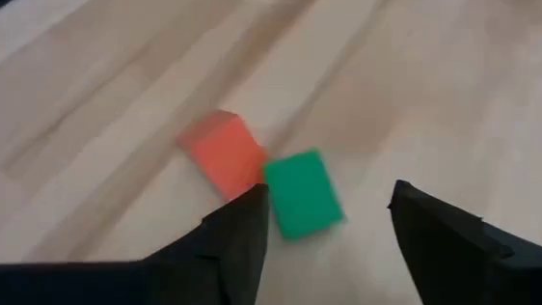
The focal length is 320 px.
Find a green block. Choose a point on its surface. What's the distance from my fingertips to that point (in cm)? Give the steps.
Where the fingertips would meet: at (331, 196), depth: about 10.9 cm
Green block: at (301, 196), depth: about 14.7 cm
Forward = object depth - fingertip depth = 14.7 - 10.9 = 3.8 cm
Right of the fingertips: about -1.1 cm
Down from the fingertips: about 0.6 cm
Distance = sqrt(forward^2 + right^2 + down^2) = sqrt(3.8^2 + (-1.1)^2 + 0.6^2) = 4.0 cm
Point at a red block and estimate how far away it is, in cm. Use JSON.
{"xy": [223, 151], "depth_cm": 15.3}
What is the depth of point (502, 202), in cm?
17.0
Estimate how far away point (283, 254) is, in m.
0.155
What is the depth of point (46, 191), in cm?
16.5
